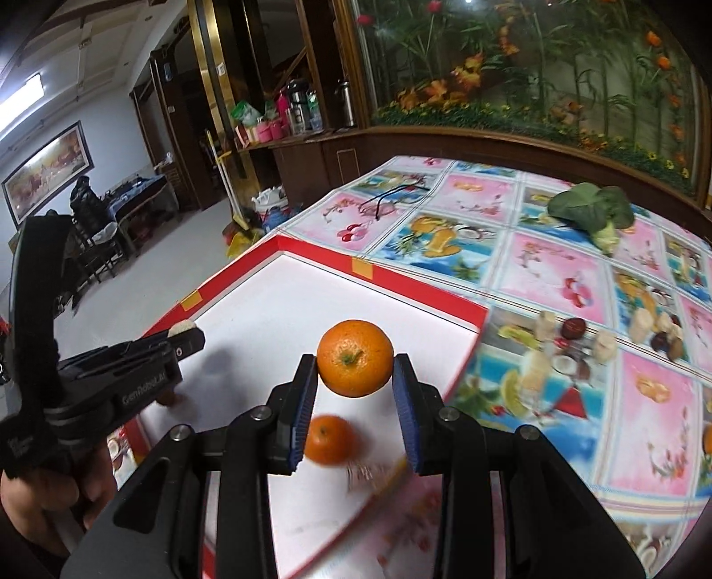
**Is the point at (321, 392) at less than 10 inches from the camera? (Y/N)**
Y.

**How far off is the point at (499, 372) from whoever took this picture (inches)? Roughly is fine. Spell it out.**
Seven inches.

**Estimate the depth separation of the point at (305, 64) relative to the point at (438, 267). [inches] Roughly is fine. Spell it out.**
Forty-one inches.

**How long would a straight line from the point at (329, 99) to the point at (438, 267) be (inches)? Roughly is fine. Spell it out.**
Fifty-five inches.

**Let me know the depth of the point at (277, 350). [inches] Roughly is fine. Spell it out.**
Nine inches.

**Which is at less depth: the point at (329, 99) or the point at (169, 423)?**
The point at (169, 423).

